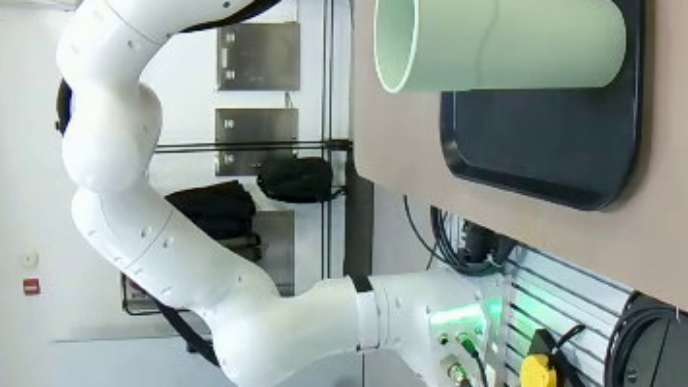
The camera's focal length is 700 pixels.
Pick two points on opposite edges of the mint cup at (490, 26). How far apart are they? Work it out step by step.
Real span ≈ 17.3 cm
Edges: (376, 26), (625, 26)
Apparent span = 625 - 376 = 249 px
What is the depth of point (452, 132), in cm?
74.5
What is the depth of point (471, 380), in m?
0.97
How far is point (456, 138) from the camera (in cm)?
74.1
